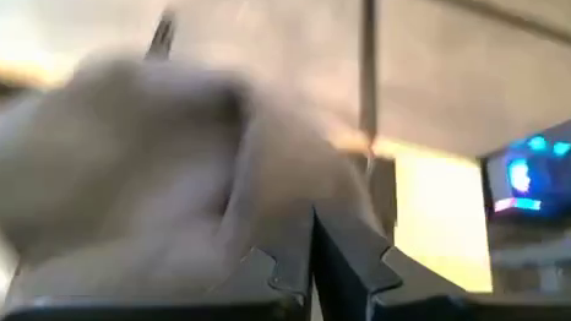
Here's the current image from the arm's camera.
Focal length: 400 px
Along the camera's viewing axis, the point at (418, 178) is 0.375 meters out.
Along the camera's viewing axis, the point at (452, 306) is 0.038 meters out.
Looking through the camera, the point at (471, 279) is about 0.362 meters away.
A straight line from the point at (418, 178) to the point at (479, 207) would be 0.073 meters long.
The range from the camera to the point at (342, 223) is 0.087 meters.
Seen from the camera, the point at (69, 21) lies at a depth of 0.318 meters.
